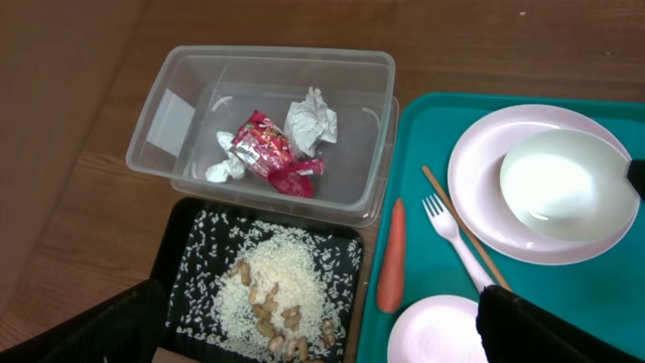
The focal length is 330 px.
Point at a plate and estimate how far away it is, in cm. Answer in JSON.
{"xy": [485, 144], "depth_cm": 39.8}
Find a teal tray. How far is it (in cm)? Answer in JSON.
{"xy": [590, 291], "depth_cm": 33.3}
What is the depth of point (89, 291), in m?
0.484
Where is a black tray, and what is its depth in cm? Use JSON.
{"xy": [182, 344], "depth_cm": 42.3}
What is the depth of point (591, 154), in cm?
35.2
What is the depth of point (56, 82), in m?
0.540
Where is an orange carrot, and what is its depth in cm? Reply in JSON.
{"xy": [390, 287], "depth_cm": 35.9}
